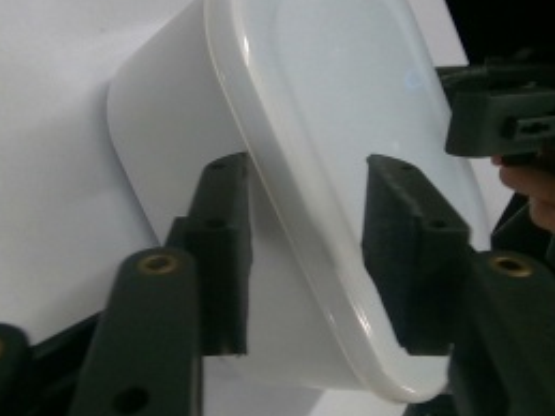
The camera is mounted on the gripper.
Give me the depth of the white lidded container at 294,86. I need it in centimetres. That's 10.4 centimetres.
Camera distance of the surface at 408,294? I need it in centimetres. Looks like 7.4 centimetres.
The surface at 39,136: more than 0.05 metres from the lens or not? yes
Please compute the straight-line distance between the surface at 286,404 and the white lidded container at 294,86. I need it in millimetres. ~118 millimetres
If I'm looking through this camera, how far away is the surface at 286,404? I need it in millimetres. I'd say 169 millimetres.
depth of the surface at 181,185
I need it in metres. 0.119 metres, roughly.
